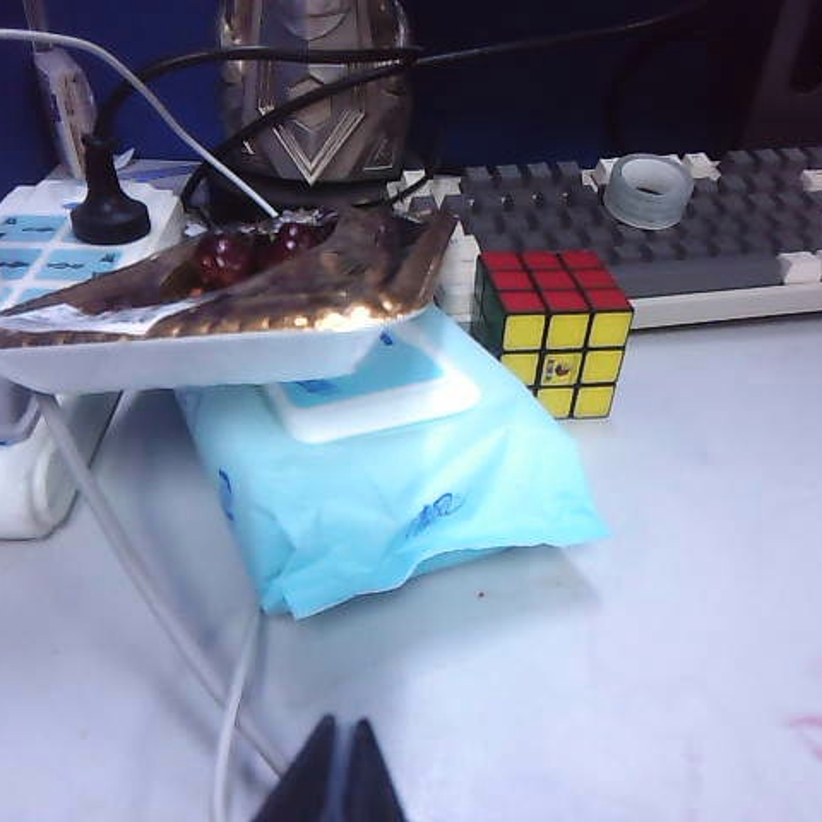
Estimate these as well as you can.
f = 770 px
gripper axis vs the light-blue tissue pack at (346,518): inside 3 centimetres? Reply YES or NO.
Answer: NO
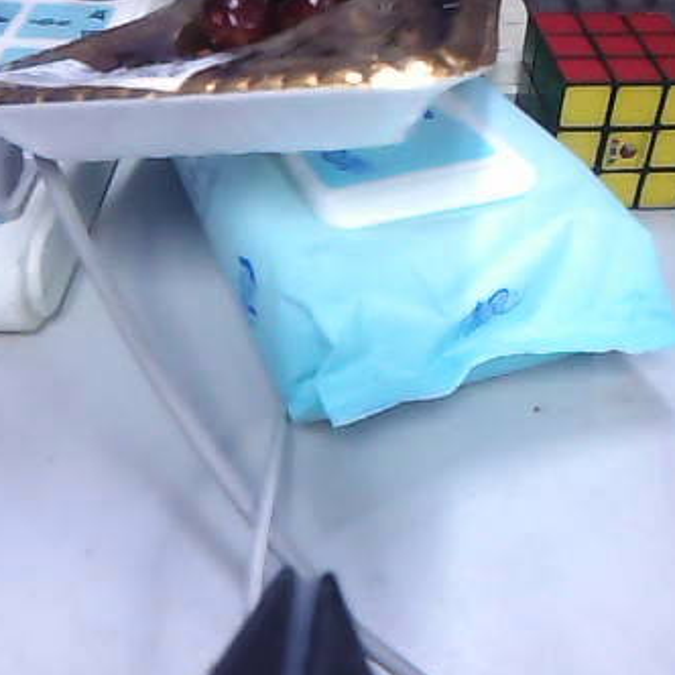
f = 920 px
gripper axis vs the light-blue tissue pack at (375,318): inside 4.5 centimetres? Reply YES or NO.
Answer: NO
